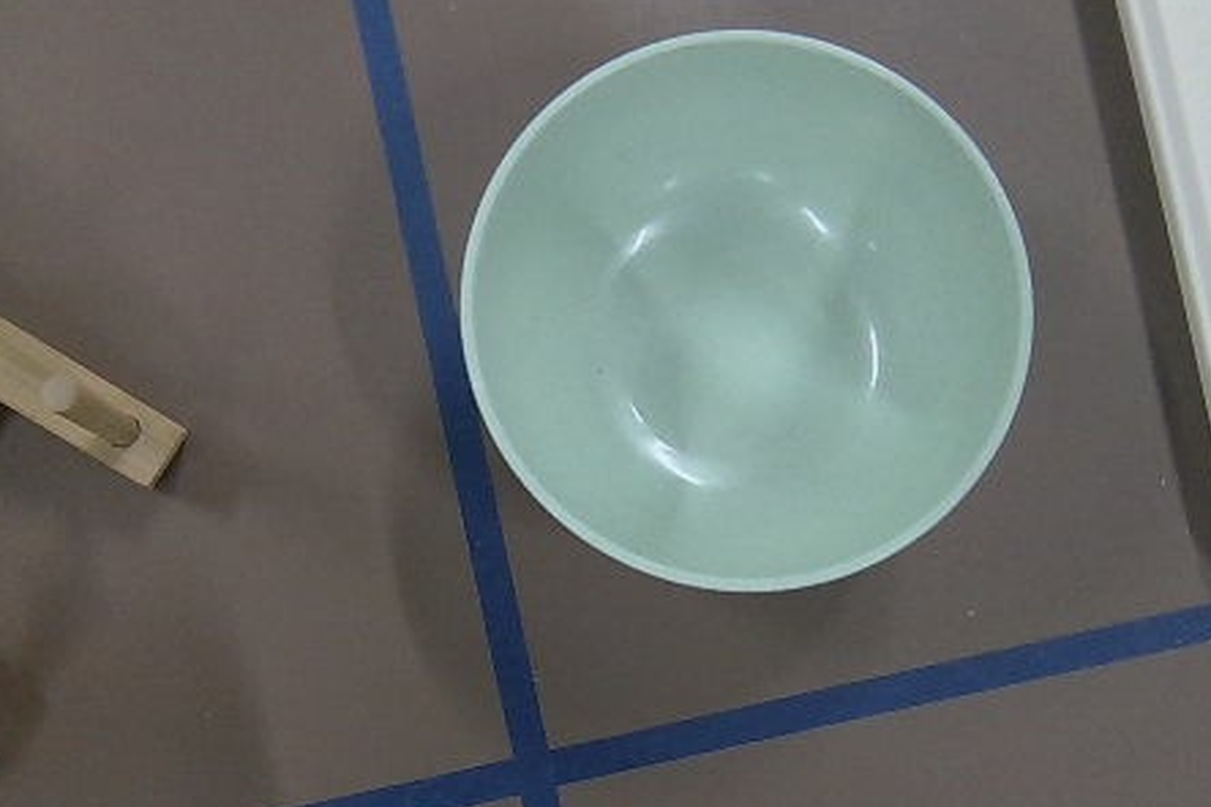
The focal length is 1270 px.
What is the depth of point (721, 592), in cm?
34.8
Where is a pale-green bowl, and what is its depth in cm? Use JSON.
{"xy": [748, 282], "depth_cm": 34.1}
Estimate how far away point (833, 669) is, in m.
0.347
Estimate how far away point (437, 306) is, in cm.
35.3
